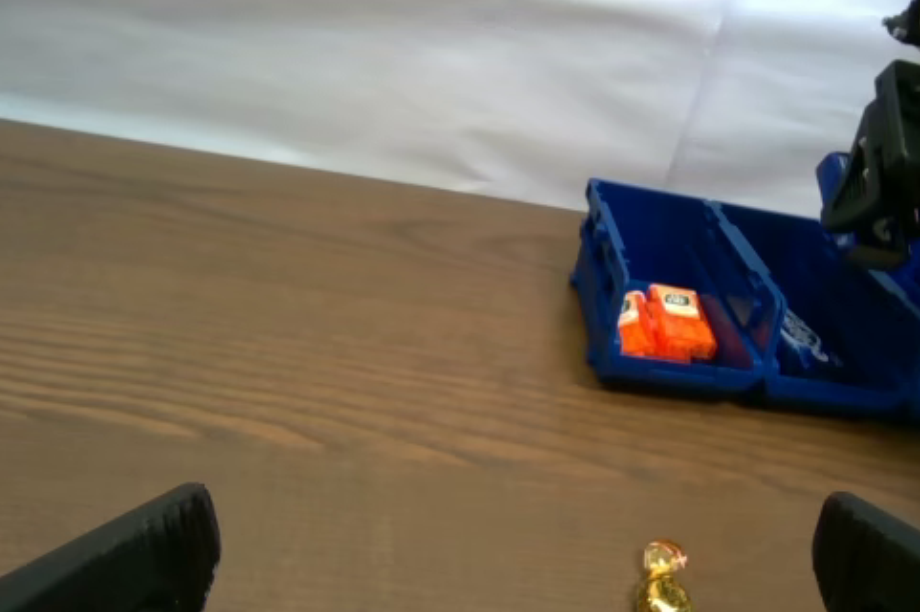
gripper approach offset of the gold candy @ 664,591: 118 mm.
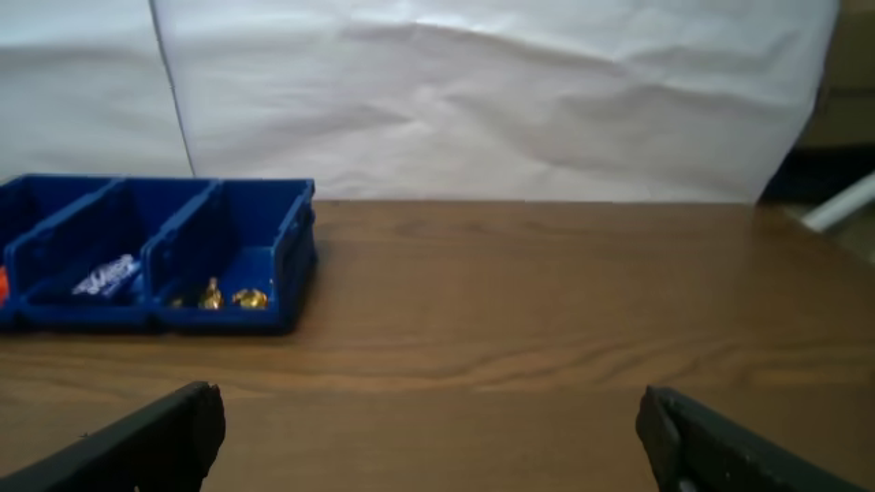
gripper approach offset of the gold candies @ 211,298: 257 mm.
